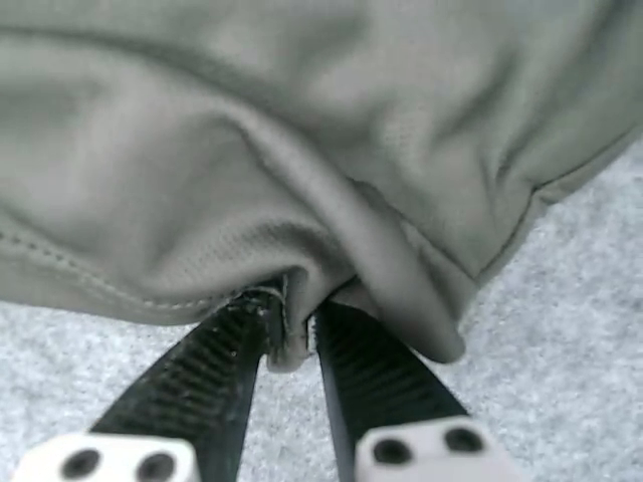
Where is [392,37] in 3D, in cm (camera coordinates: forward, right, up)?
(10.5, 1.7, 4.5)

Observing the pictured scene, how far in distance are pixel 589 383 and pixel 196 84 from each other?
142mm

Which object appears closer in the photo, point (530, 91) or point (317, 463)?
point (530, 91)

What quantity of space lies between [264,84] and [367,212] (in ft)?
0.129

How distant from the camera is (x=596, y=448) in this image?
15.2 centimetres

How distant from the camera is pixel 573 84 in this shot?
0.107 m

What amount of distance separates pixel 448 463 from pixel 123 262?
8.9cm

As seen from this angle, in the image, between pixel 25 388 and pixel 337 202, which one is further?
pixel 25 388

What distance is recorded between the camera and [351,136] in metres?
0.114

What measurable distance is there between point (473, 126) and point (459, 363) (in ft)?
0.230

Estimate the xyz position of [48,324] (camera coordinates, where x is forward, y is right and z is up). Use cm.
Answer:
(12.7, -7.4, -2.5)

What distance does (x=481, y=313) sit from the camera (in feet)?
0.427

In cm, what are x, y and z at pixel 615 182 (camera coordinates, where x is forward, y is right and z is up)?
(11.5, 7.5, 1.3)

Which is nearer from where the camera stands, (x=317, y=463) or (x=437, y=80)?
(x=437, y=80)

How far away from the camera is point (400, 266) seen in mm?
116

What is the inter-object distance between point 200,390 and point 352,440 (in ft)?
0.102

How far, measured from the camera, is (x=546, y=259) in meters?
0.124

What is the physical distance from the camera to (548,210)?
0.385ft

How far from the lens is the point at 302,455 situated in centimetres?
14.6

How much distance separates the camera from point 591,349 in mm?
136

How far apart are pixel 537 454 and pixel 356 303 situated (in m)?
0.087
